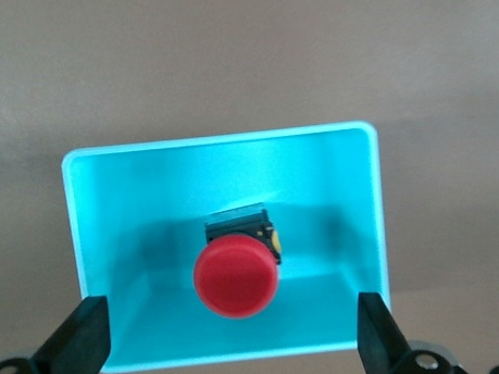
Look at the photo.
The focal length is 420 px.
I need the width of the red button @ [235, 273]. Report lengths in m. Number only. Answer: 0.037
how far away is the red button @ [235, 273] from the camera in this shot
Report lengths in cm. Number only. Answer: 18.7
